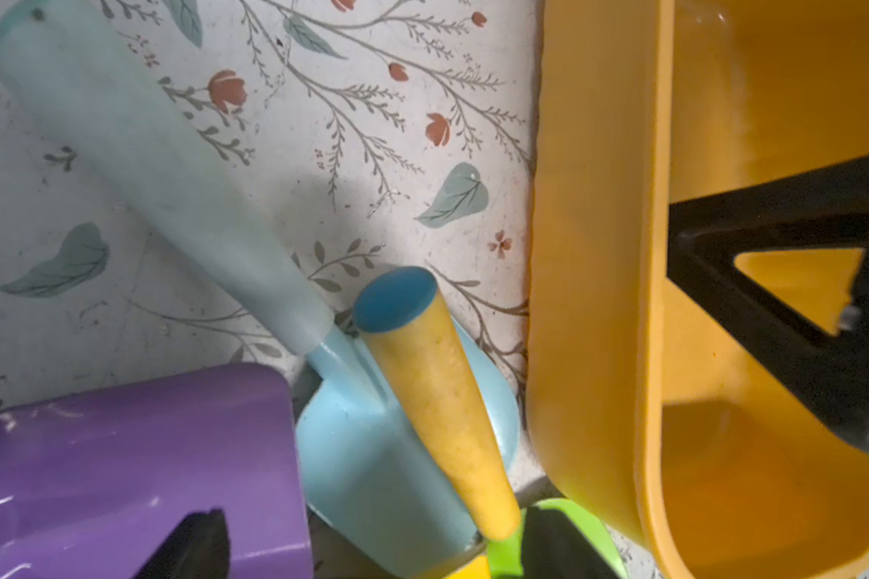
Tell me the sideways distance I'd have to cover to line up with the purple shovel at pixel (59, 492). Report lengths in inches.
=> left by 2.8
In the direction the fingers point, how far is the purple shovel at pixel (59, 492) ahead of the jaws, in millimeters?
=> 18
